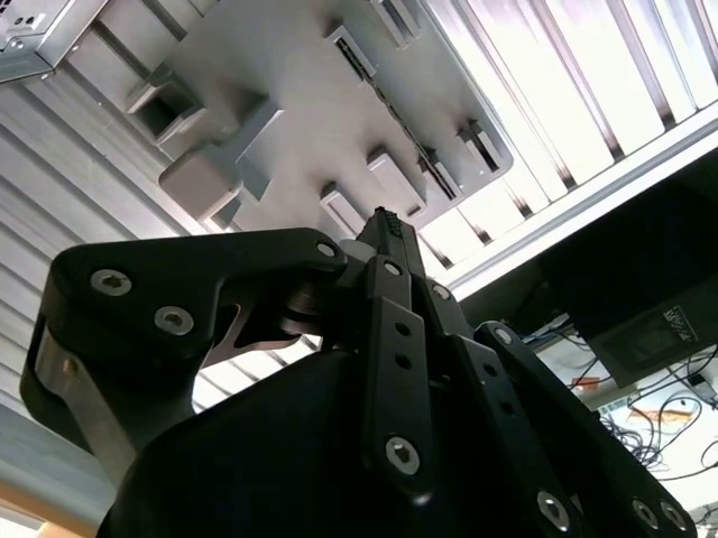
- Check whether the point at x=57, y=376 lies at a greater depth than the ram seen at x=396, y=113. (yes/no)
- no
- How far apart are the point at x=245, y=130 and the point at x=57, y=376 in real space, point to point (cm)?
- 20.2cm
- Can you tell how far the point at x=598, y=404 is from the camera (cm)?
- 147.8cm
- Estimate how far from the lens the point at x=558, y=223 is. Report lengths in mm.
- 376mm
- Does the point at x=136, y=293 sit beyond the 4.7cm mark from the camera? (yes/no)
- yes
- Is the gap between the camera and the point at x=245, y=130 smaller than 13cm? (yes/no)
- no
